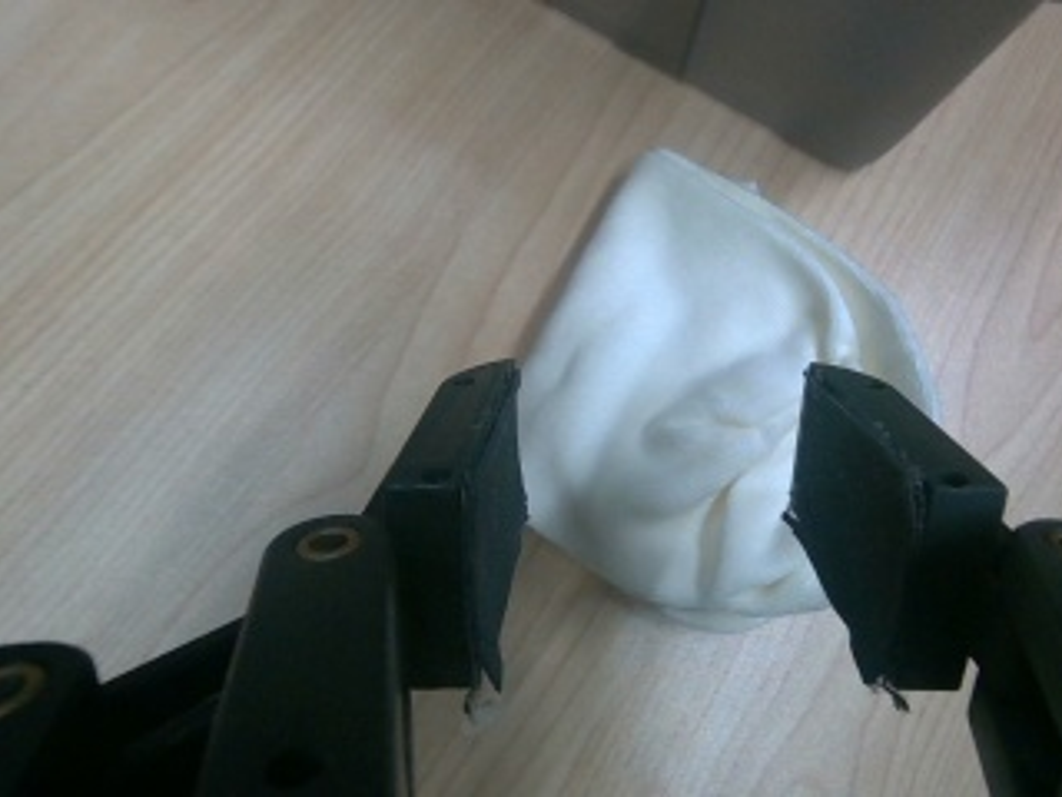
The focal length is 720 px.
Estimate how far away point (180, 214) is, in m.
0.167
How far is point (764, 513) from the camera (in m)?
0.132
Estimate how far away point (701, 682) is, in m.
0.155
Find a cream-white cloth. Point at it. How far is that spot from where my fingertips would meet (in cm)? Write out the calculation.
Where the fingertips would meet: pixel (659, 440), depth ≈ 11.2 cm
Cream-white cloth: pixel (715, 300), depth ≈ 15.4 cm
Ahead = object depth - fingertip depth = 15.4 - 11.2 = 4.2 cm
Right of the fingertips ≈ 1.6 cm
Down from the fingertips ≈ -2.7 cm
Straight-line distance = √(ahead² + right² + down²) = √(4.2² + 1.6² + (-2.7)²) = 5.2 cm
